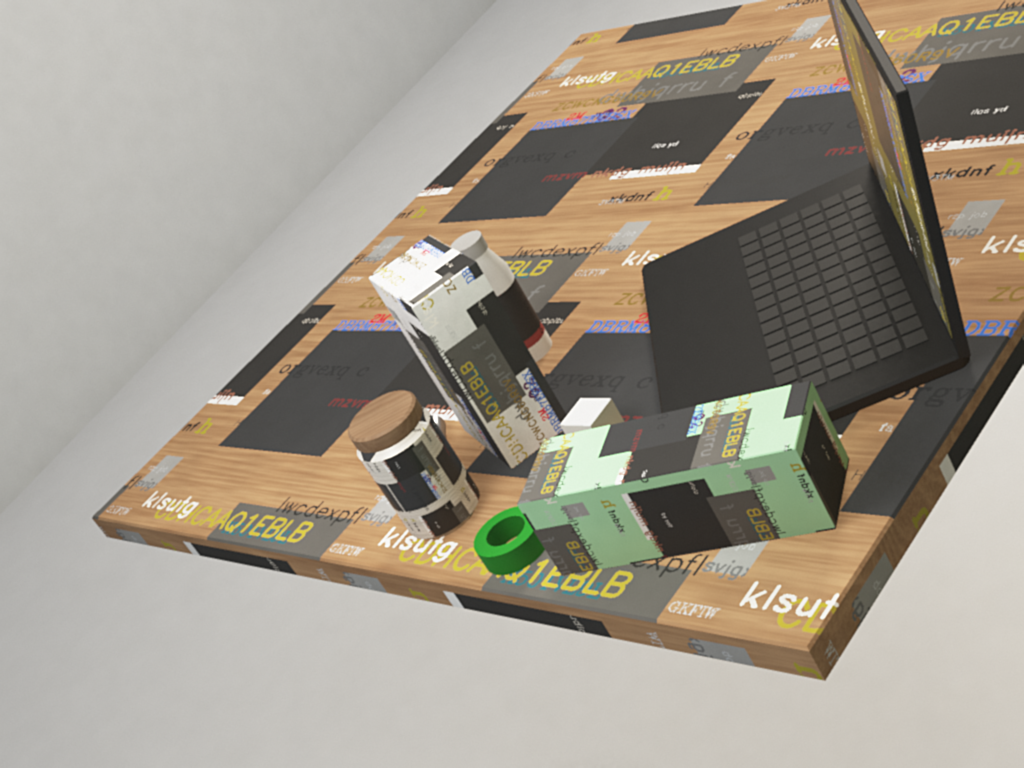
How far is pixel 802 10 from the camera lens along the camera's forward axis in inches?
68.22

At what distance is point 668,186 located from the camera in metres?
1.541

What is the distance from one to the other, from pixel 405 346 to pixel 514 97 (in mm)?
2802

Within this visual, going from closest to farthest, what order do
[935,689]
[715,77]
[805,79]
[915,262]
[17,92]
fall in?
[915,262], [805,79], [715,77], [935,689], [17,92]

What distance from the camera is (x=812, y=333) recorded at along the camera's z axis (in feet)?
3.901

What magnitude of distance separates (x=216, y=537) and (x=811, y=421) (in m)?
0.612

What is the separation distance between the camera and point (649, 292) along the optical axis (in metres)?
1.362

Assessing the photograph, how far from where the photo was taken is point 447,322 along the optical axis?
47.37 inches

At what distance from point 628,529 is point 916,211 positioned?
28.8cm

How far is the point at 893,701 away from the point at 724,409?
978 millimetres

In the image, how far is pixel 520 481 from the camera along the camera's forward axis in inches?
48.95

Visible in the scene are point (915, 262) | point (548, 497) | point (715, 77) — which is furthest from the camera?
point (715, 77)

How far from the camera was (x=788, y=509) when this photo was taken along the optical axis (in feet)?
3.336

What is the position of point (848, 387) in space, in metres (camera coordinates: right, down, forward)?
(0.236, 0.002, 1.112)

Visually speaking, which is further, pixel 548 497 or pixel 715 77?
pixel 715 77

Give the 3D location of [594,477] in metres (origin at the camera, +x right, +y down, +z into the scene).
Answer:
(0.055, 0.063, 1.064)

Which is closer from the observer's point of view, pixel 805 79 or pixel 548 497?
pixel 548 497

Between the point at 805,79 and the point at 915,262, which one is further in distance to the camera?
the point at 805,79

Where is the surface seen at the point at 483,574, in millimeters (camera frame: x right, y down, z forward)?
(-21, 140, 1166)

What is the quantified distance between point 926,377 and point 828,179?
1.161 ft

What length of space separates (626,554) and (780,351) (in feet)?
0.701

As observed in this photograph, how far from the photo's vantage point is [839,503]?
1.031 meters

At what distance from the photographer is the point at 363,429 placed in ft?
3.932
